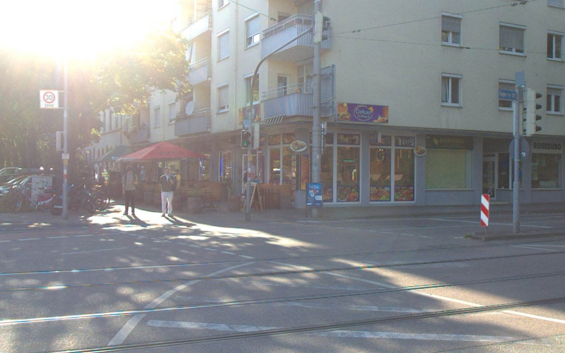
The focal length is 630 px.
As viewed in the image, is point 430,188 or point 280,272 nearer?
point 280,272

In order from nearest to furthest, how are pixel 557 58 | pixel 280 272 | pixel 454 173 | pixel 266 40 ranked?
pixel 280 272, pixel 266 40, pixel 454 173, pixel 557 58

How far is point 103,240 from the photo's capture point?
50.9 feet

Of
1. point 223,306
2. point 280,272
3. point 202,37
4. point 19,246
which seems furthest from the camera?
point 202,37

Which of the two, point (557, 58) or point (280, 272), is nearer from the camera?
point (280, 272)

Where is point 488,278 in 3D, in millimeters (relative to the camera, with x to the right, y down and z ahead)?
(3159, 1486, 9544)

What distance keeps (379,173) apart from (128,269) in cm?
2340

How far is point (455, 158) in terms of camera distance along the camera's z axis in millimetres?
30698

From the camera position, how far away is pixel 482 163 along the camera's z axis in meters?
33.4

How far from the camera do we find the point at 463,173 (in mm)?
30862

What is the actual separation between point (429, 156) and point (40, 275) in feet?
74.6

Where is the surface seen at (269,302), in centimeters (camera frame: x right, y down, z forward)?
(-16, 149, 783)

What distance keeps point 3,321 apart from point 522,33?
99.7 ft

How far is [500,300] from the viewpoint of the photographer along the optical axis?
7983 millimetres

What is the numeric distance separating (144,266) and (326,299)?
4098 millimetres

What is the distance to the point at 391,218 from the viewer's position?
931 inches

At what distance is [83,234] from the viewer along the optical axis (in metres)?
17.1

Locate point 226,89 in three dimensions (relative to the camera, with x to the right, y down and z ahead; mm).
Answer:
(-2993, -4446, 33978)

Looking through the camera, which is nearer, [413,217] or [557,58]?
[413,217]

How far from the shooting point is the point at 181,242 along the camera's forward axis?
48.8 ft

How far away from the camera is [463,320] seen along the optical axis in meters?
6.92

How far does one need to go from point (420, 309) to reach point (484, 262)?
4406mm

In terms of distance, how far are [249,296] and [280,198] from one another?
58.4ft
